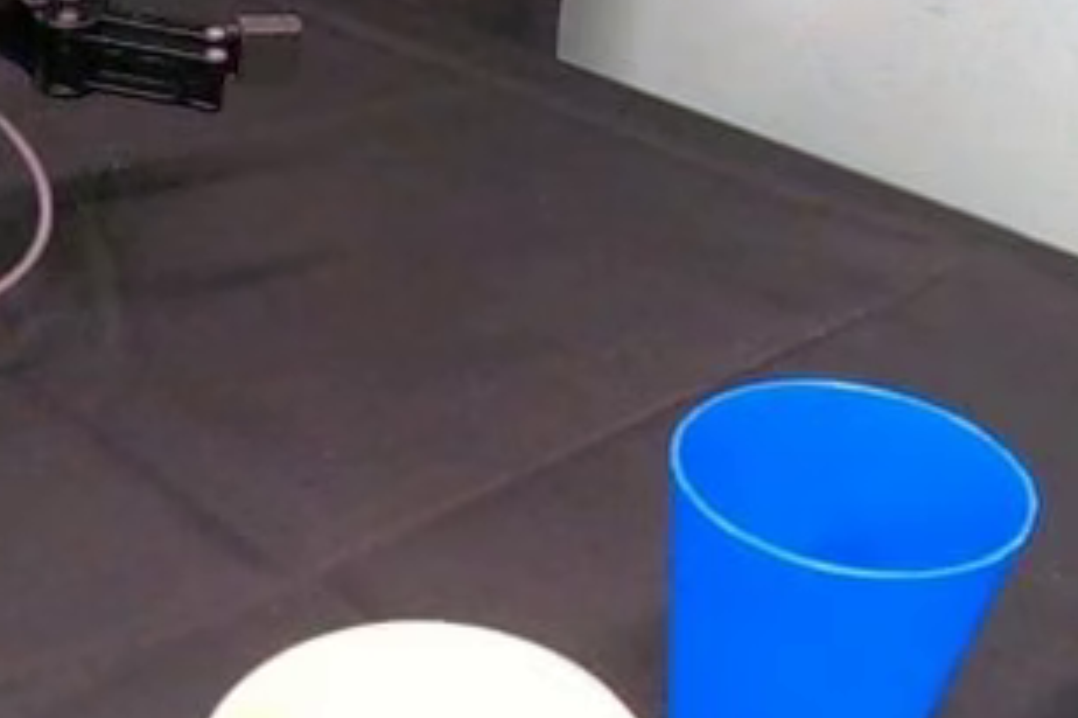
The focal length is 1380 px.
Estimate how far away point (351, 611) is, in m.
0.343
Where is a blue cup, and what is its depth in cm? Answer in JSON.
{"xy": [848, 520], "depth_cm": 28.4}
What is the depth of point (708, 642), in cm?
25.5
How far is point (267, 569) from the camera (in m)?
0.356
